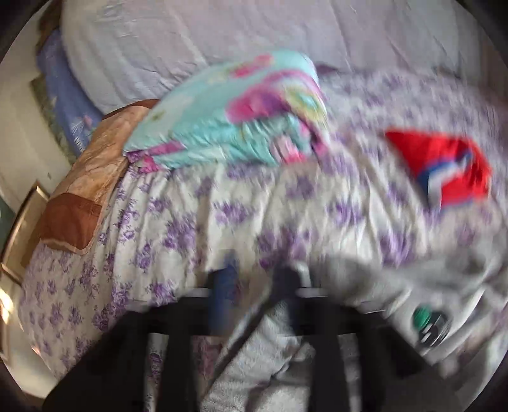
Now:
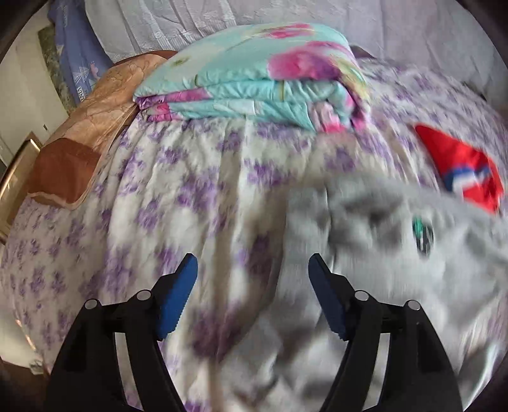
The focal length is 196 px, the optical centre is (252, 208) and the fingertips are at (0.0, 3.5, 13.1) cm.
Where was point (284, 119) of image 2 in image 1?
[249, 158]
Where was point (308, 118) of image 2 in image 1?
[269, 153]
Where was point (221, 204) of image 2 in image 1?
[197, 243]
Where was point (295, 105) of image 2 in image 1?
[256, 144]
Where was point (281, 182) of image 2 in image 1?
[246, 218]
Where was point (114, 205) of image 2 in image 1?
[116, 250]
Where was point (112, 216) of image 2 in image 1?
[115, 259]
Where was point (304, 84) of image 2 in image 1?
[260, 122]
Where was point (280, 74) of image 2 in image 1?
[237, 119]
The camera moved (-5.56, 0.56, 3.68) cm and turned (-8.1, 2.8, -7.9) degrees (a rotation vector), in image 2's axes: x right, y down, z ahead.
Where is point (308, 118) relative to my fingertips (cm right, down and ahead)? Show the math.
Same point in image 1: (269, 153)
Lens distortion: too large to triangulate
Estimated depth ≈ 26.1 cm
Right of the camera ≈ 8.3 cm
Down from the camera ≈ -13.4 cm
Offset = (right, down, depth) − fingertips = (8.3, -13.4, 26.1) − (0.0, 3.5, 13.1) = (8.3, -16.9, 13.0) cm
Between the fingers? no
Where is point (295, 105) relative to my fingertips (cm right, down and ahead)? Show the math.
Same point in image 1: (256, 144)
Lens distortion: too large to triangulate
Estimated depth ≈ 25.8 cm
Right of the camera ≈ 6.4 cm
Down from the camera ≈ -15.3 cm
Offset = (right, down, depth) − fingertips = (6.4, -15.3, 25.8) − (0.0, 3.5, 13.1) = (6.4, -18.8, 12.7) cm
Between the fingers? no
